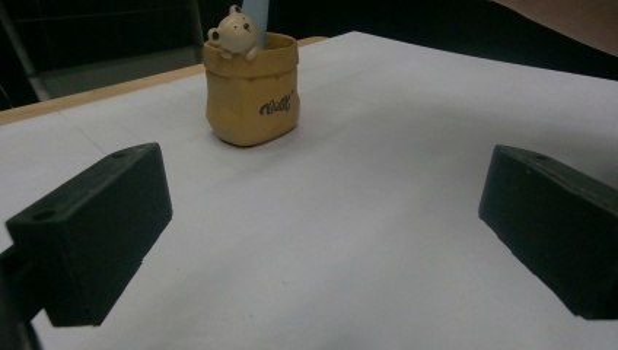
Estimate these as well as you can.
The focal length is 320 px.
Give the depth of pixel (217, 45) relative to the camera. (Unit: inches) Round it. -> 9
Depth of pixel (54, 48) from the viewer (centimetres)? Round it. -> 131
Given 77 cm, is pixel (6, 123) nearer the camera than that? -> yep
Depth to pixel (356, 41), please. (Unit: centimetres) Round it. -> 58
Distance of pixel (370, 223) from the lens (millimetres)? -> 200
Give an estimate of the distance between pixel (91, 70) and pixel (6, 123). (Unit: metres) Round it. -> 1.36
